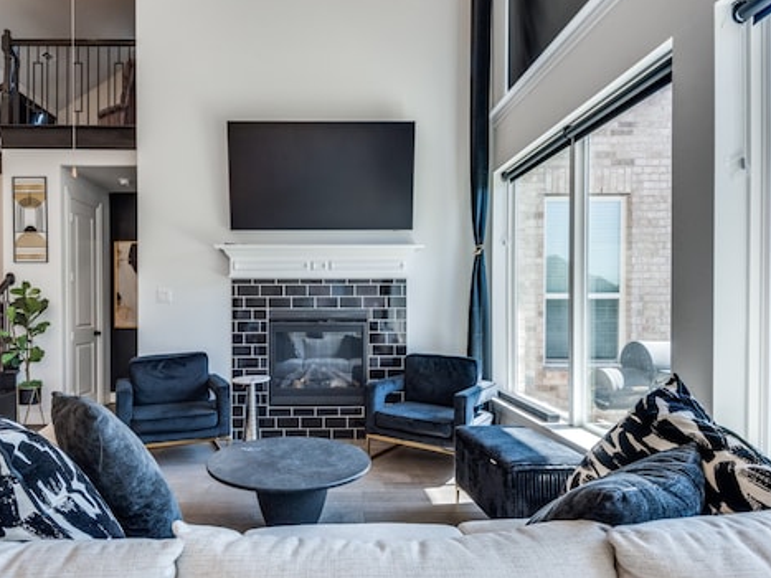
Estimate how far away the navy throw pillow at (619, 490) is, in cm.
97.9
